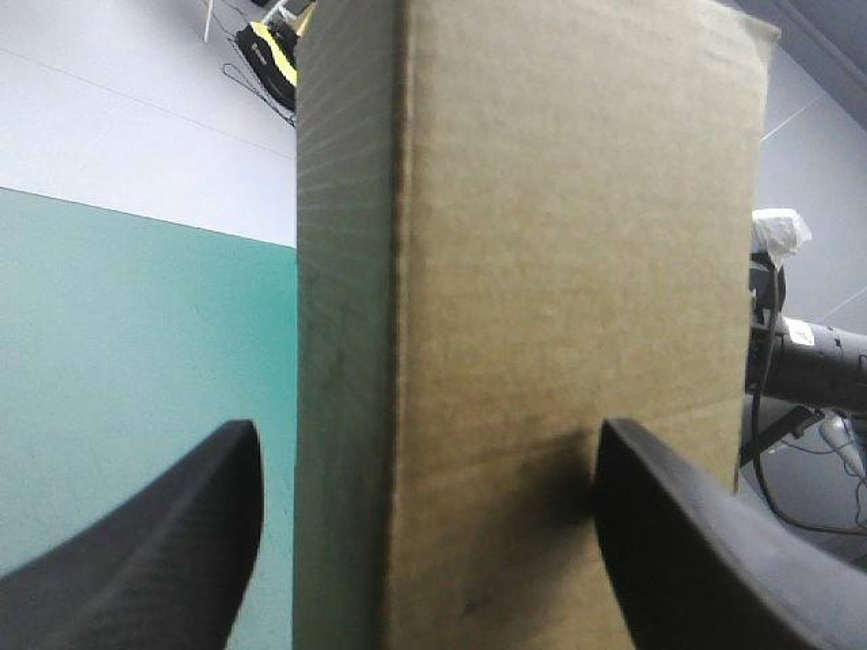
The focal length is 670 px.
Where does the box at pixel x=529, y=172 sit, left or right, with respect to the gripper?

Right.

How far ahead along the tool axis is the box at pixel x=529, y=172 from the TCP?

I'd say 0.008 meters.

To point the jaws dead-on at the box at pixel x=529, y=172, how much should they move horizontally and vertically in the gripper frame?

You'd move 0.015 meters to the right and 0.052 meters up.

